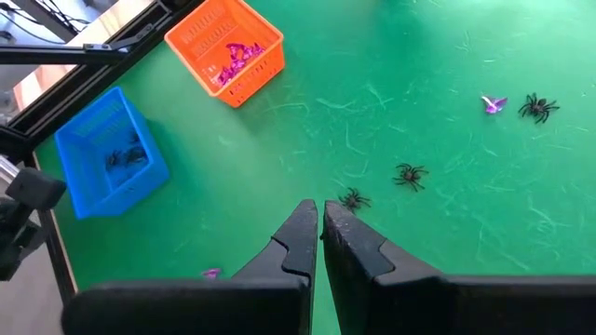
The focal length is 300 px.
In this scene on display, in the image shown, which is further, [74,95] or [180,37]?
[74,95]

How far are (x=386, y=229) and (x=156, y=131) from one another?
34.3 centimetres

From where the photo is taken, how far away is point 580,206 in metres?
0.266

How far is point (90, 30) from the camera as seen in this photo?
58.4 centimetres

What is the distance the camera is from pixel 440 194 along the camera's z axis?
0.303m

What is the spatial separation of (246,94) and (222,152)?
81mm

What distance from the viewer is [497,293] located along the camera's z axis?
0.114ft

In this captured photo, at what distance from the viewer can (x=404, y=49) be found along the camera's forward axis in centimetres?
37.3

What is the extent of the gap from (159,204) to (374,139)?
0.282 meters

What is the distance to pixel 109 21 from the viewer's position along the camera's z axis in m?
0.575

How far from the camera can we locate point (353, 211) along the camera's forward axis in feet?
1.054

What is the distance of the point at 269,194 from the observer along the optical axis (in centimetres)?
35.5

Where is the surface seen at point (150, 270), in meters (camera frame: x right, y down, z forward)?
(-0.176, 0.126, 0.364)

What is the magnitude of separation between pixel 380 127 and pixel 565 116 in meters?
0.176

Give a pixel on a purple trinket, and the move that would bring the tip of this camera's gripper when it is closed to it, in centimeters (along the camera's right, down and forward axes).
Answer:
(493, 103), offset (19.7, -8.4, 20.9)

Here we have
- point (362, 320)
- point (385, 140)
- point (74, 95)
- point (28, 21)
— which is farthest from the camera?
point (28, 21)

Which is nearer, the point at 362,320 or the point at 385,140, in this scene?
the point at 362,320

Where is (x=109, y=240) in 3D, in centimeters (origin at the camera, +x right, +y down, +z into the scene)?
(-24.6, 9.8, 39.7)
